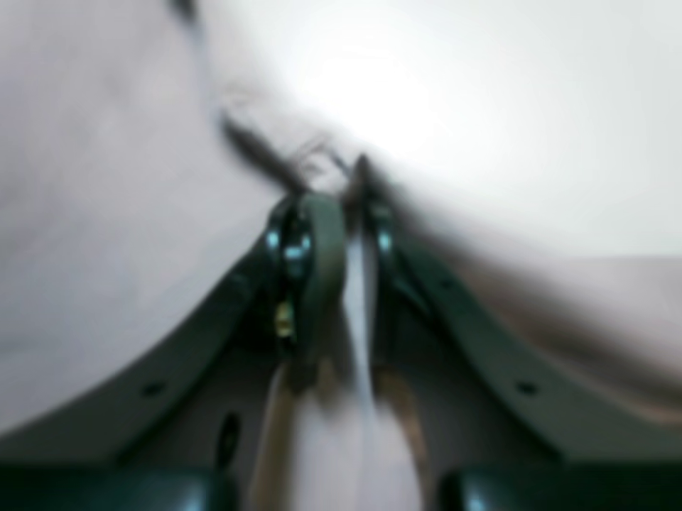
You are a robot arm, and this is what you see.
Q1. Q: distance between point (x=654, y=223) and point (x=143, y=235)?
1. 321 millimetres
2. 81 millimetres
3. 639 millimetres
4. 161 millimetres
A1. 4

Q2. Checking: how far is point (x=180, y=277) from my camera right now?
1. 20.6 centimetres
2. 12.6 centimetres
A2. 2

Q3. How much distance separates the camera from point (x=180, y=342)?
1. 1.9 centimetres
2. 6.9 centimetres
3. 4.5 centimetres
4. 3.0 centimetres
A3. 2

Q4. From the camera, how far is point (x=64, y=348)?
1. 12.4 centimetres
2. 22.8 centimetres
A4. 1

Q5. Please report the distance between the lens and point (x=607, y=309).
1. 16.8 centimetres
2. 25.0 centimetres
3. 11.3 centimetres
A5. 3

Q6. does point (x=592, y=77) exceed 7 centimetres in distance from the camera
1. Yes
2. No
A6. 1

